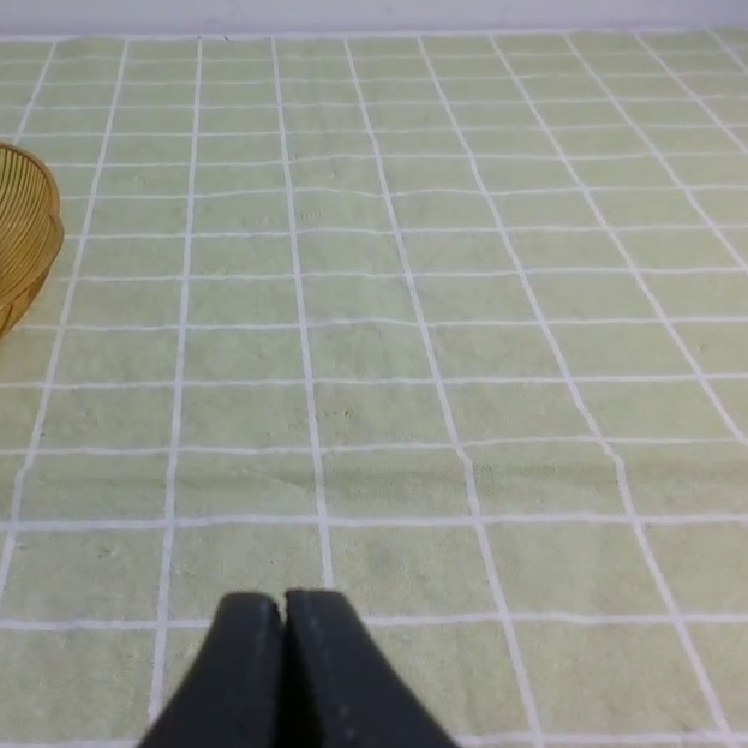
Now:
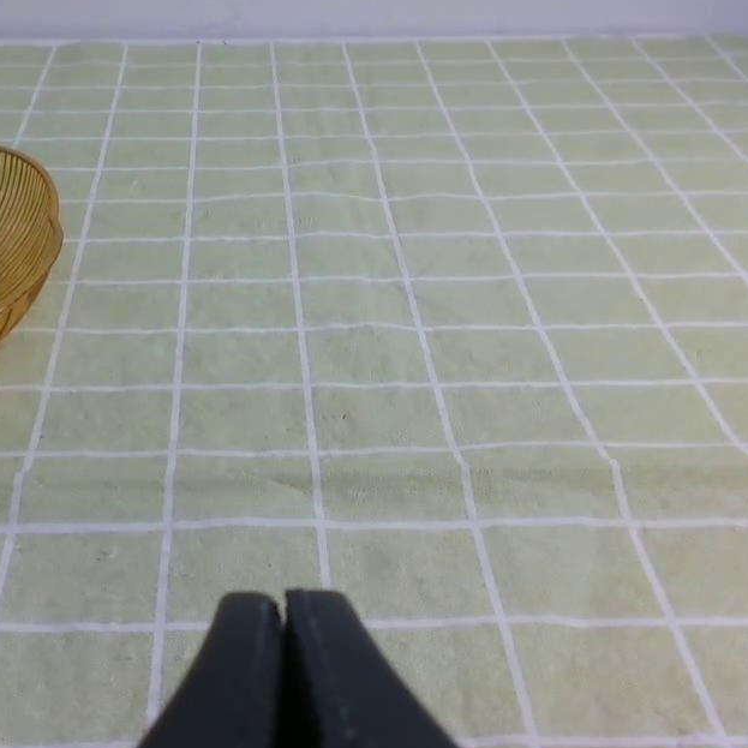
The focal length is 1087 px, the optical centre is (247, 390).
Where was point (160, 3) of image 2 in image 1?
out of view
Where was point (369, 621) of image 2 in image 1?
[371, 619]
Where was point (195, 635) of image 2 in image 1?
[196, 633]
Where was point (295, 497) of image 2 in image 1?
[298, 494]
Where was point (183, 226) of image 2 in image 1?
[184, 222]
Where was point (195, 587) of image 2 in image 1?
[196, 585]
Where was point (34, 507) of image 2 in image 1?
[35, 504]
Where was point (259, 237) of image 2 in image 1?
[261, 232]
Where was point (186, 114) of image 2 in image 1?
[187, 110]
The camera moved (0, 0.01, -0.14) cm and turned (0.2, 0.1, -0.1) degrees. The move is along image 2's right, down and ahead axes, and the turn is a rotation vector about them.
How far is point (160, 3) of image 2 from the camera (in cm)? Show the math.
In image 1: out of view, so can't triangulate
Depth by eye ≈ 73.4 cm
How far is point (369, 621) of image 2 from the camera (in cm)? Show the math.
In image 1: (371, 619)
Lens distortion: small
Corrected for the turn = (371, 619) rotated by (-0.2, -0.1, 0.1) degrees = (369, 623)
Disparity in y = 623 - 621 = 2 px, too small to triangulate
Depth by eye ≈ 31.3 cm
